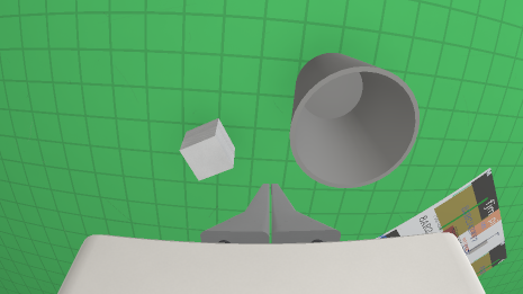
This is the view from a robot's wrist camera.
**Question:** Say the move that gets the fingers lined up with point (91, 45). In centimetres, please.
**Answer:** 14.1 cm to the left, 5.5 cm up

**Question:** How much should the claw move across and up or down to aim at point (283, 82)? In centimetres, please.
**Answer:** 1.1 cm to the right, 1.8 cm up

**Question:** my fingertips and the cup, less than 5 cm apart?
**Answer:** no

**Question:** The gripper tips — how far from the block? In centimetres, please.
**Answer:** 9.1 cm

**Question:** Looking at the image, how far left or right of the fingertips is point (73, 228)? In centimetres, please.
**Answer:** 21.7 cm to the left

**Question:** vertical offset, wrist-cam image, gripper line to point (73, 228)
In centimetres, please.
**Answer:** 14.3 cm down

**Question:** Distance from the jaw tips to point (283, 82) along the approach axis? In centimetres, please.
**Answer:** 11.0 cm

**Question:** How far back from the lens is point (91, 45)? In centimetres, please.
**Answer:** 24.1 cm

